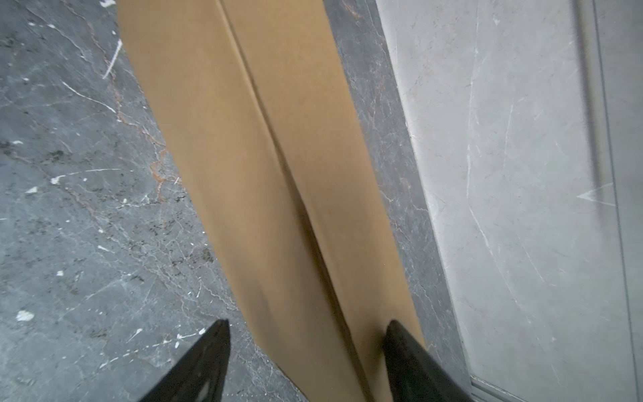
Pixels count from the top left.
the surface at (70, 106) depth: 16.3 cm
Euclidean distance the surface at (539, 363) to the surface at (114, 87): 76.0 cm
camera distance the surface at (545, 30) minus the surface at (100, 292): 12.6 cm
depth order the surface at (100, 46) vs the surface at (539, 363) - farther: the surface at (539, 363)
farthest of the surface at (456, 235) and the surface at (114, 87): the surface at (456, 235)
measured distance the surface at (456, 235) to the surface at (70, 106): 58.1 cm
